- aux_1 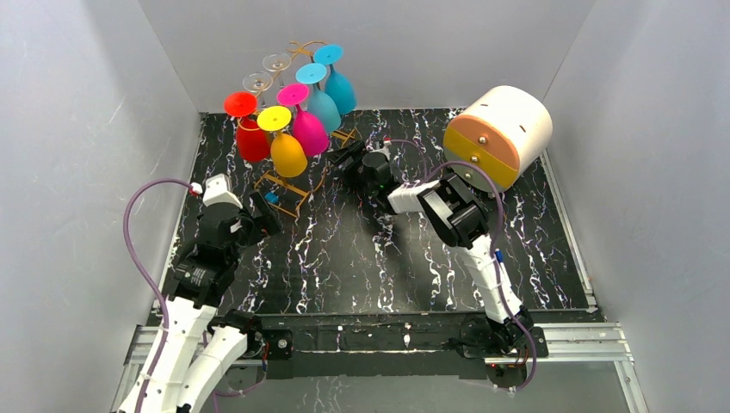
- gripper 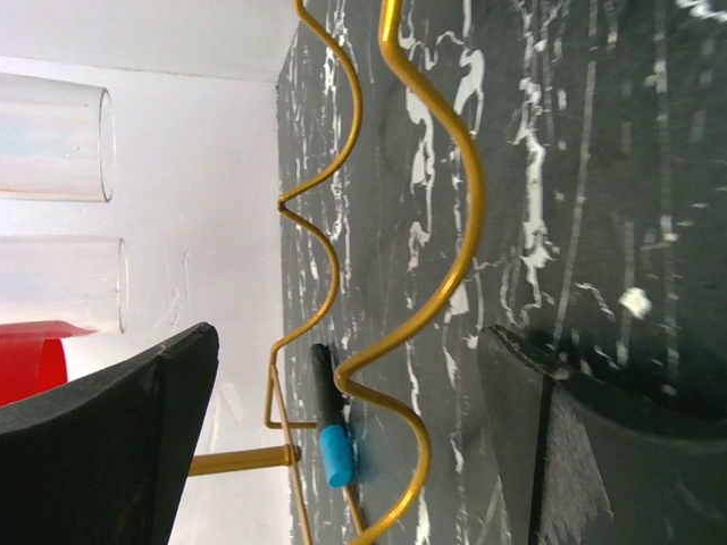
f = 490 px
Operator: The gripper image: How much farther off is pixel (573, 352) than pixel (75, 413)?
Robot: Around 4.7cm deeper.
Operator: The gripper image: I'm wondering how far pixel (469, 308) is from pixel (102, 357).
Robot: Close to 50.6cm.
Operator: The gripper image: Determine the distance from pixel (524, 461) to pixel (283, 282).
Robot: 49.4cm or so.
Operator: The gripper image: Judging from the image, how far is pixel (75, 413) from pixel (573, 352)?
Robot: It comes to 11.1cm.
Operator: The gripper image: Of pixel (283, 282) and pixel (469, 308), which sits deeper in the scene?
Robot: The farther one is pixel (283, 282).
